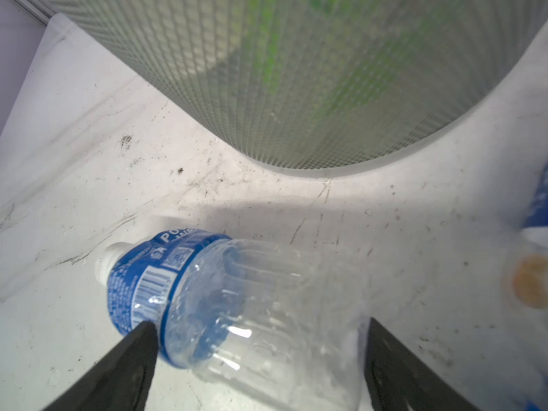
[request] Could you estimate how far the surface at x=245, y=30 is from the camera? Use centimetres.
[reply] Around 6.3 centimetres.
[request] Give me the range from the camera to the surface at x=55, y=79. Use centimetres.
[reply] Maybe 36.5 centimetres.
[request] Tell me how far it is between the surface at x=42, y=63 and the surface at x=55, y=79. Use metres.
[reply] About 0.108 metres.
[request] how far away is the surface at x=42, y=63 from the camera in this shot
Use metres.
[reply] The camera is 0.412 metres from the surface at x=42, y=63.
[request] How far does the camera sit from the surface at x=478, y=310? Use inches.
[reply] Close to 4.5 inches.
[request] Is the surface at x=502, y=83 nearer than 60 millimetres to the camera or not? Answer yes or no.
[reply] No
